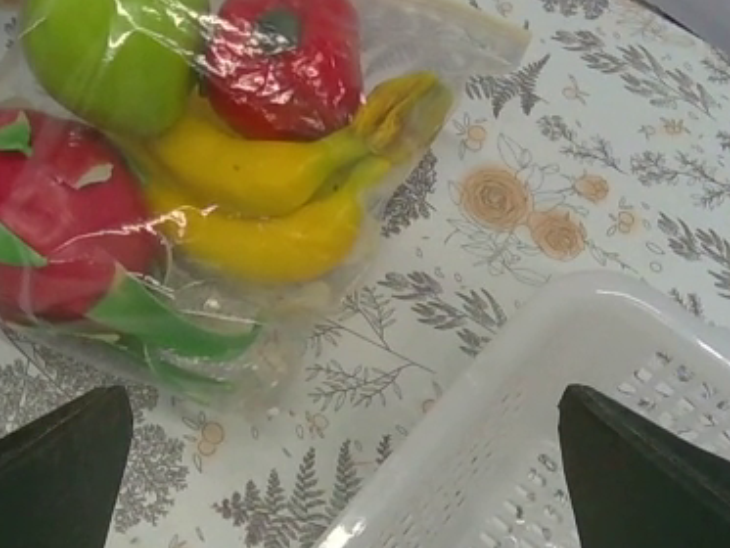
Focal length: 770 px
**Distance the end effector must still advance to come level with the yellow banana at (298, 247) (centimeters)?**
Something like 17.2 centimeters.

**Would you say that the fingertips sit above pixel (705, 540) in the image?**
Yes.

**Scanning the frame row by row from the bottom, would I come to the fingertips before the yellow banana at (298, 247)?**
Yes.

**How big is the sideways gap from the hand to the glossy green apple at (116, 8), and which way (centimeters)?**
9.0 centimeters to the left, roughly.

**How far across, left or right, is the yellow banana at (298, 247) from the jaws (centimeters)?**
That's 2.3 centimeters to the left.

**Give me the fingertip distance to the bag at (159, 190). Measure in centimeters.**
It measures 23.3 centimeters.

